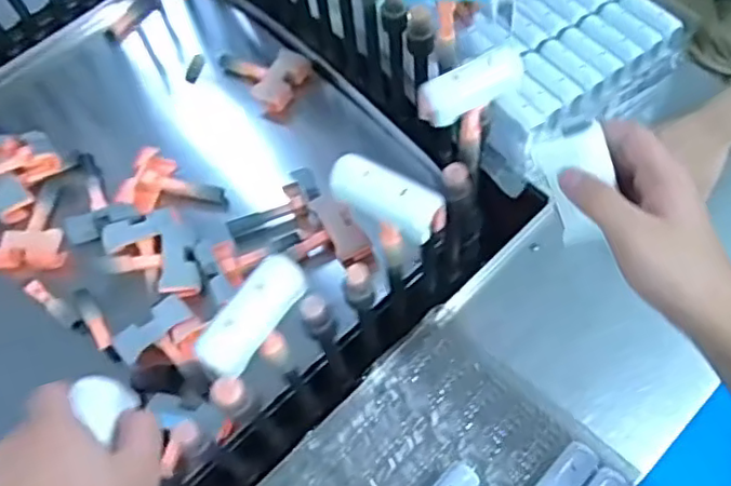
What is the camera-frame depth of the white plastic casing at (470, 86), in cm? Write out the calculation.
Opposite edges: (418, 113), (522, 61)
Actual span across the view ≈ 8.5 cm
Span in pixels = √((522 - 418)² + (113 - 61)²) = 116 px
Focal length ≈ 670 px
Depth = focal length · actual span / span in pixels = 670 · 8.5 / 116 = 49.1 cm
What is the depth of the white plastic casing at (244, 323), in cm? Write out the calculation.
Opposite edges: (294, 261), (207, 370)
Actual span across the view ≈ 8.5 cm
Span in pixels = √((294 - 207)² + (370 - 261)²) = 139 px
Depth = focal length · actual span / span in pixels = 670 · 8.5 / 139 = 41.0 cm
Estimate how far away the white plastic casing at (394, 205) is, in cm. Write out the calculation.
Opposite edges: (331, 170), (434, 222)
Actual span across the view ≈ 7.6 cm
Span in pixels = √((434 - 331)² + (222 - 170)²) = 115 px
Depth = focal length · actual span / span in pixels = 670 · 7.6 / 115 = 44.3 cm
